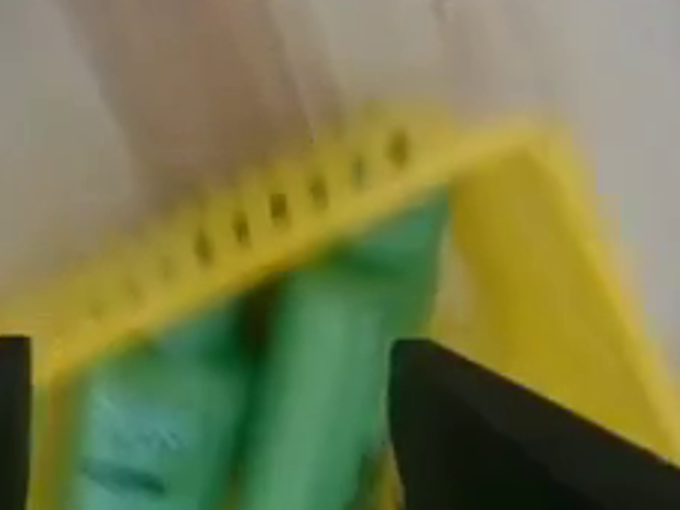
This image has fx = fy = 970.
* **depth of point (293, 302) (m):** 0.181
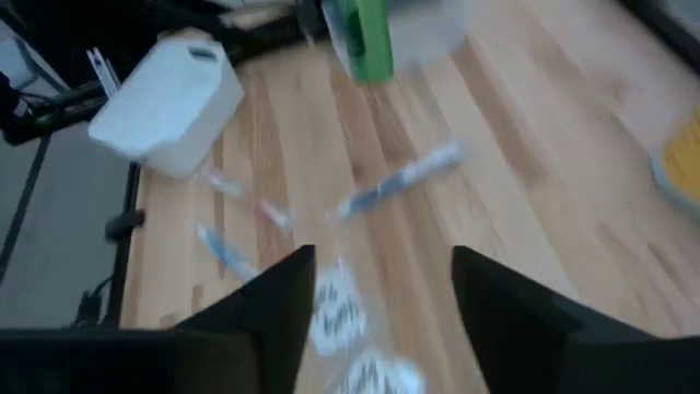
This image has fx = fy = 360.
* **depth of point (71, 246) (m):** 1.567
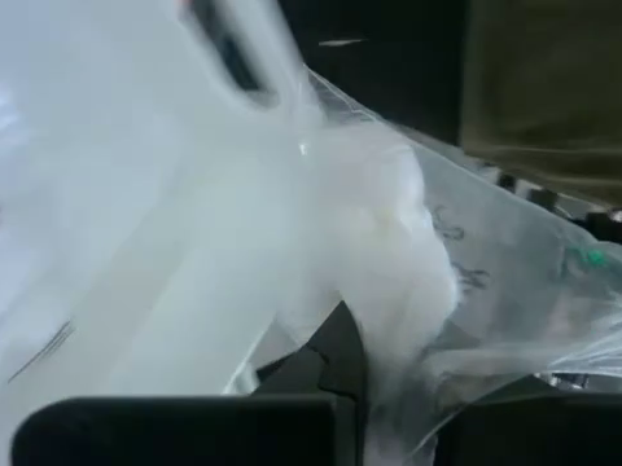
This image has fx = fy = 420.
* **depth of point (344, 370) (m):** 0.065
